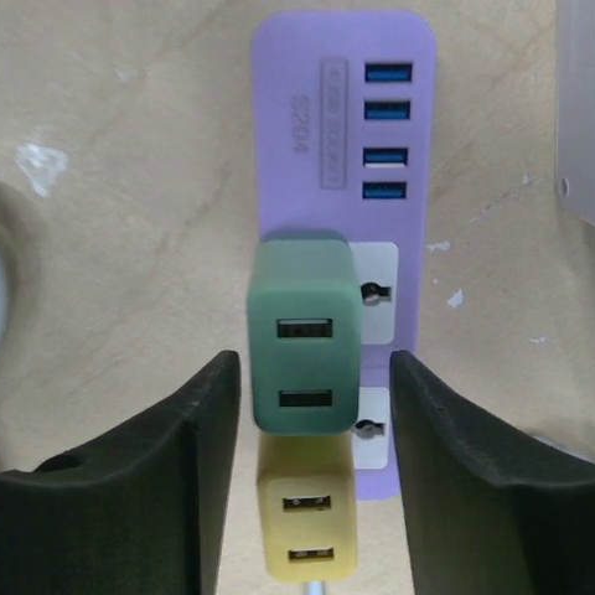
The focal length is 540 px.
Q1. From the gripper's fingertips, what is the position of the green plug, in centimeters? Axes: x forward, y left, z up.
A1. (-2.9, 0.2, 0.9)

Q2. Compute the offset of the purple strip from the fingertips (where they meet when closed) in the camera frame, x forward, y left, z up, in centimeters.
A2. (-0.8, -0.8, 7.6)

